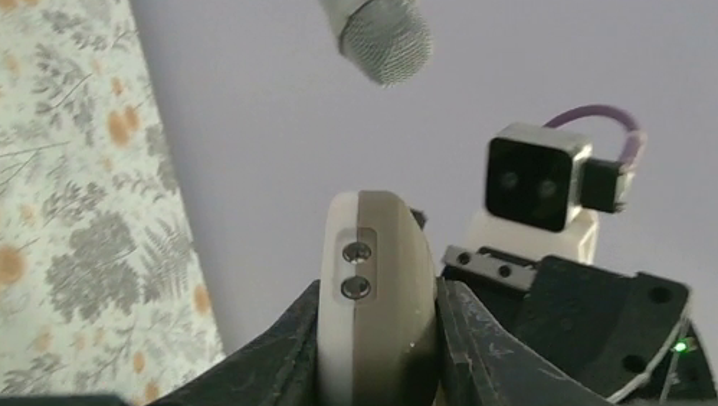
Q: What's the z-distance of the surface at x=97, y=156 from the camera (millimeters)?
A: Its depth is about 641 millimeters.
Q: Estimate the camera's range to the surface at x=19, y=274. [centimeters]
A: Around 49.7 centimeters.
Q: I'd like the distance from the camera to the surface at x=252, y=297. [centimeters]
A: I'd say 84.9 centimeters.
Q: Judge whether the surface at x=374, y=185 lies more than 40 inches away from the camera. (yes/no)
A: no
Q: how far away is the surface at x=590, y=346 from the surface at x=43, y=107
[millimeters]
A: Roughly 530 millimeters in a straight line.
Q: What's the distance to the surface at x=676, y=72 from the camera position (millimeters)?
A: It's 724 millimeters away.
